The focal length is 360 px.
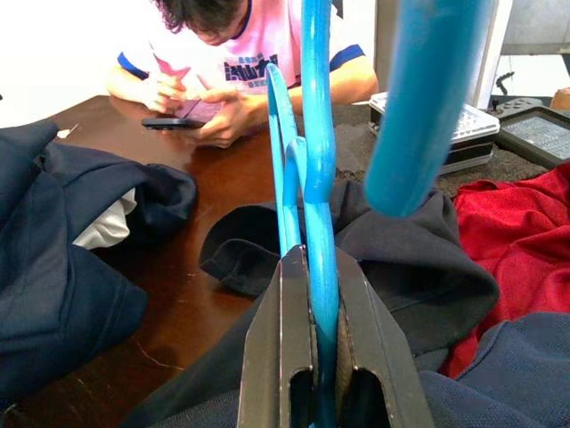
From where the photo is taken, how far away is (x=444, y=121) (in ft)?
0.211

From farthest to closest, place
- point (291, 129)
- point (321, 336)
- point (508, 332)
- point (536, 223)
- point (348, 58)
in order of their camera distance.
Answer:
1. point (348, 58)
2. point (536, 223)
3. point (508, 332)
4. point (291, 129)
5. point (321, 336)

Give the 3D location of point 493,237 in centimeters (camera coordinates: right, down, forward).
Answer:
(17.3, 2.4, 29.6)

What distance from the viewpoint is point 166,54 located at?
30.28 inches

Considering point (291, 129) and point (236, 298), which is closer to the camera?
point (291, 129)

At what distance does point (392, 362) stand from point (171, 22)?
0.640 m

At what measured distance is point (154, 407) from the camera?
0.690 ft

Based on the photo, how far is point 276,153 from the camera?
16.1 cm

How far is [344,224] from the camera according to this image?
28.3cm

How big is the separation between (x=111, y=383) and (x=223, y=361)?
0.317 ft

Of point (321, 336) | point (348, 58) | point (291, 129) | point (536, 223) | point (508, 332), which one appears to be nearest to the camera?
point (321, 336)

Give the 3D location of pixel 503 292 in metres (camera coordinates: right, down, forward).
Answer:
(0.150, 0.057, 0.244)

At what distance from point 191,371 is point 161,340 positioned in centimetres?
6.7

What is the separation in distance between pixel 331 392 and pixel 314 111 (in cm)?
6.1

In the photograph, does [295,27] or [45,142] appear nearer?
[45,142]

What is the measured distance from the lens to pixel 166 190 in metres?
0.380

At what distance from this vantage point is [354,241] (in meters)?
0.238

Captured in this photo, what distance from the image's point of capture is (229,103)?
1.717 ft

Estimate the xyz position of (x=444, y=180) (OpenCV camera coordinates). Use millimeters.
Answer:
(168, -29, 376)

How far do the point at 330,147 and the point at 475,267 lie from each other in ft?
0.580

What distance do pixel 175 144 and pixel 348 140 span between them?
288 mm

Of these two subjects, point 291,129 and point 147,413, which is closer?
point 291,129

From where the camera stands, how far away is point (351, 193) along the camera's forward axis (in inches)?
12.29
